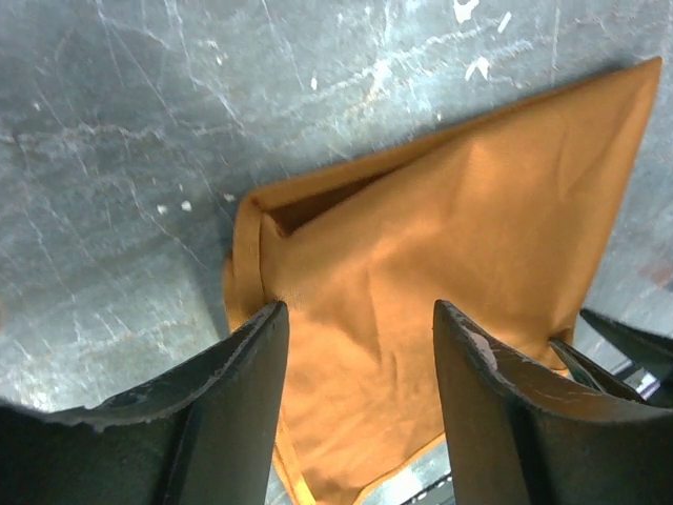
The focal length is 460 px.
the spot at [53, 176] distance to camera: 0.122 m
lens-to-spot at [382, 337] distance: 0.225 m
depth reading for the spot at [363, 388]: 0.242 m
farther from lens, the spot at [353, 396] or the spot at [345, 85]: the spot at [353, 396]
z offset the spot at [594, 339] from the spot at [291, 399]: 0.192 m
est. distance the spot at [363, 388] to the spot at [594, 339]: 0.281 m
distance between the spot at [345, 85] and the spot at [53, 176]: 0.089 m
